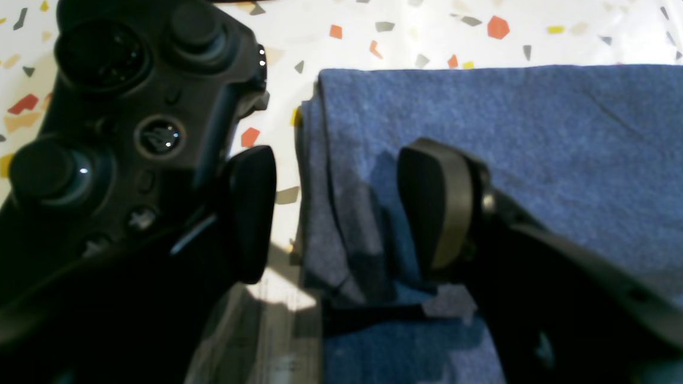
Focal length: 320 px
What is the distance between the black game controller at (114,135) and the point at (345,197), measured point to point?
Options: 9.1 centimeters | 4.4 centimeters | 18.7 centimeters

9.1 centimeters

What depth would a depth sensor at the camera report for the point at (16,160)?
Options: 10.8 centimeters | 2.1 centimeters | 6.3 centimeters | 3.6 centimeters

10.8 centimeters

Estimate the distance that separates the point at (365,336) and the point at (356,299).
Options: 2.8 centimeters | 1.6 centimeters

1.6 centimeters

